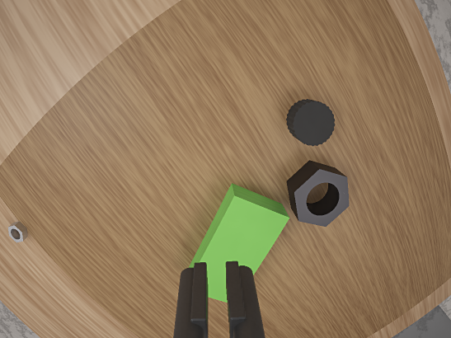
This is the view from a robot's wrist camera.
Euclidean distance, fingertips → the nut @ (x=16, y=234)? 7.8 inches
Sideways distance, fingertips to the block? 0.7 inches right
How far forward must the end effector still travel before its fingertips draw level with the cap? 2.9 inches
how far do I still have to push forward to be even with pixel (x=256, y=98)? 3.6 inches
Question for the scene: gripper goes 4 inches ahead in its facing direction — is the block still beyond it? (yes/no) no
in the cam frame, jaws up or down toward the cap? up
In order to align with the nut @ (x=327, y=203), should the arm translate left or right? right
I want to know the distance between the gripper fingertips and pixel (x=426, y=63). 8.5 inches
